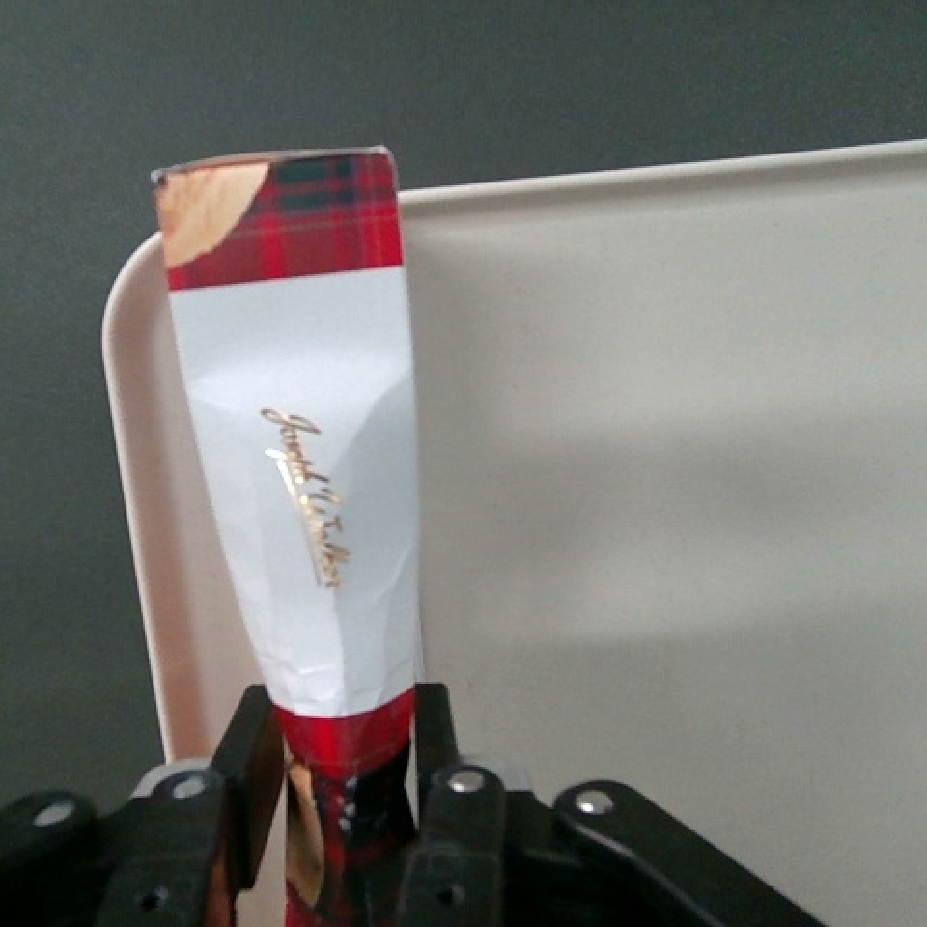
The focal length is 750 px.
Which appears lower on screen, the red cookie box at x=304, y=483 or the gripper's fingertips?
the gripper's fingertips
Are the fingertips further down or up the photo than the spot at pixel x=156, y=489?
down
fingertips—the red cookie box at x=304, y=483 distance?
2.7 inches
